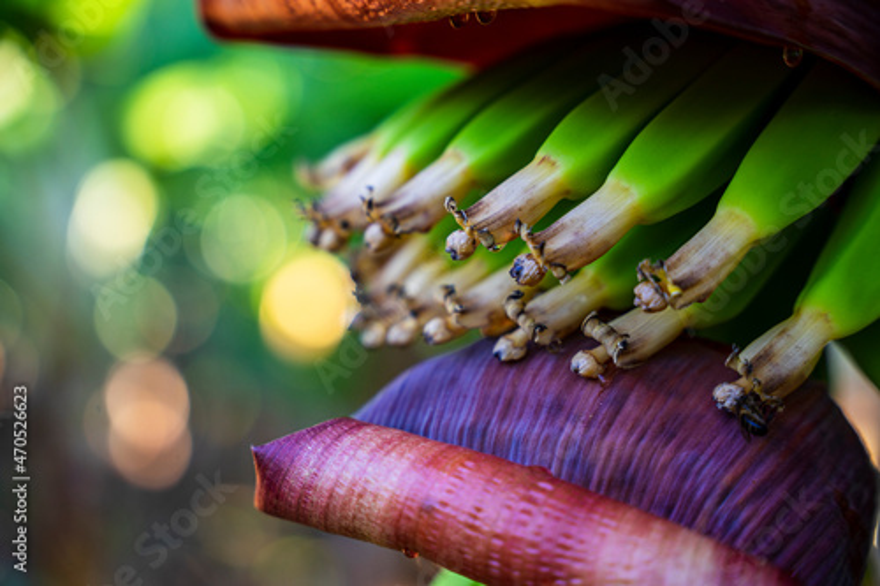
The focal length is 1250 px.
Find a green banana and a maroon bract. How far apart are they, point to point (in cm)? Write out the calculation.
Green banana: at (497, 141), depth ≈ 35.3 cm
Maroon bract: at (481, 514), depth ≈ 28.1 cm
Difference in the image plane ≈ 9.3 cm
Depth difference = 35.3 - 28.1 = 7.2 cm
Distance = √(difference in the image plane² + depth difference²) = √(9.3² + 7.2²) = 11.8 cm
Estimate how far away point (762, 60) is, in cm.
33.8
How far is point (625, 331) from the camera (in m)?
0.324
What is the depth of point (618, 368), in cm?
32.1
